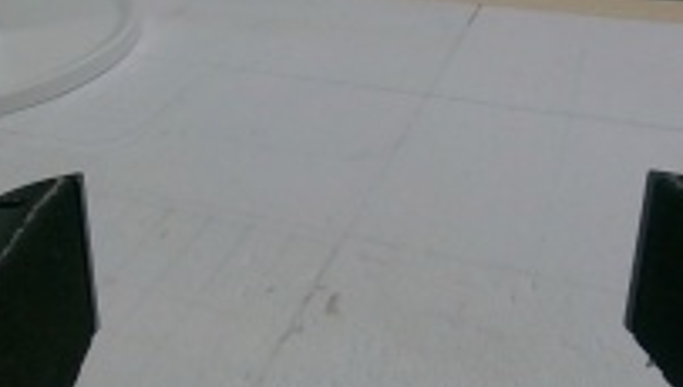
Operator: Now determine: the spot at (274, 318) or the spot at (230, 153), which is farther from the camera? Answer in a sentence.
Robot: It would be the spot at (230, 153).
Operator: Looking at this photo, would you say the spot at (553, 277) is nearer to the camera than the spot at (45, 307)?
Robot: No.
Operator: Work out how far the spot at (620, 18) is from the camera's viewpoint. Report lengths in cm. Tell me briefly.
Robot: Maybe 46.4 cm.
Operator: What's the z-distance of the spot at (553, 5) from the camera (cm)? Answer in a sentence.
Robot: I'd estimate 49.9 cm.
Operator: depth of the spot at (153, 314)
Report lengths in cm. Tell me briefly.
Robot: Somewhere near 26.7 cm.
Operator: How much is the distance from the spot at (45, 307) to the spot at (230, 153) (cm)? Tell me briefly.
Robot: Straight line: 27.4 cm.
